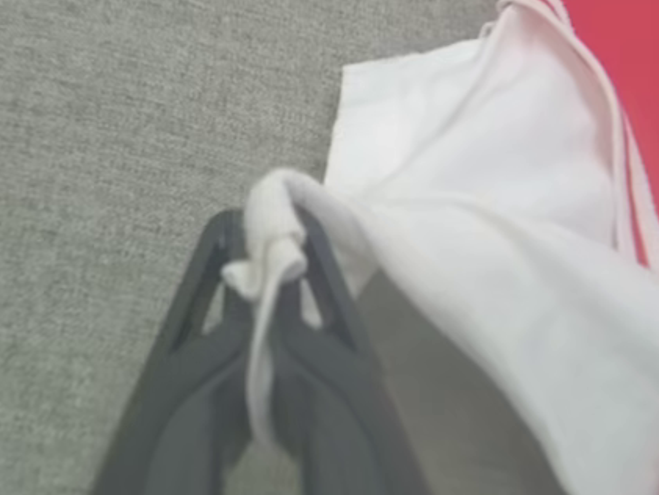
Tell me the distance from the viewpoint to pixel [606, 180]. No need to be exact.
17 cm.
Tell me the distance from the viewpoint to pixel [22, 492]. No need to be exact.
13 cm.
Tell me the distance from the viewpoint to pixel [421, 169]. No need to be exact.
15 cm.
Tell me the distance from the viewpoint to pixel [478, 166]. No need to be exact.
16 cm.
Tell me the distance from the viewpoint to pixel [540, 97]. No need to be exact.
17 cm.
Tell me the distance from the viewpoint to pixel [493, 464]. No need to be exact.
15 cm.
